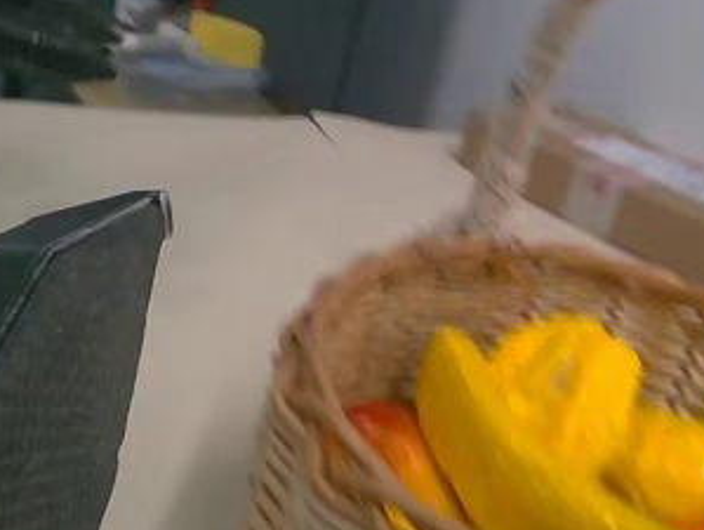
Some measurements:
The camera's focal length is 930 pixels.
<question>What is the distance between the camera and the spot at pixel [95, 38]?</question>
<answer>17.5 in</answer>
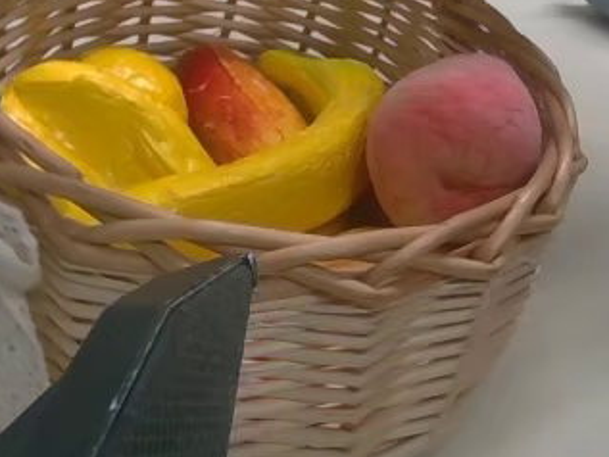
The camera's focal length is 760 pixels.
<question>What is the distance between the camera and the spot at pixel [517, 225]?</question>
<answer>7.6 in</answer>
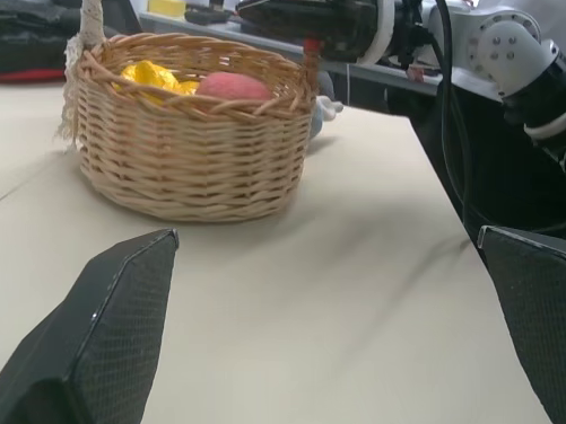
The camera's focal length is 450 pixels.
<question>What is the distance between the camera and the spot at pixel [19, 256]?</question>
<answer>10.5 in</answer>
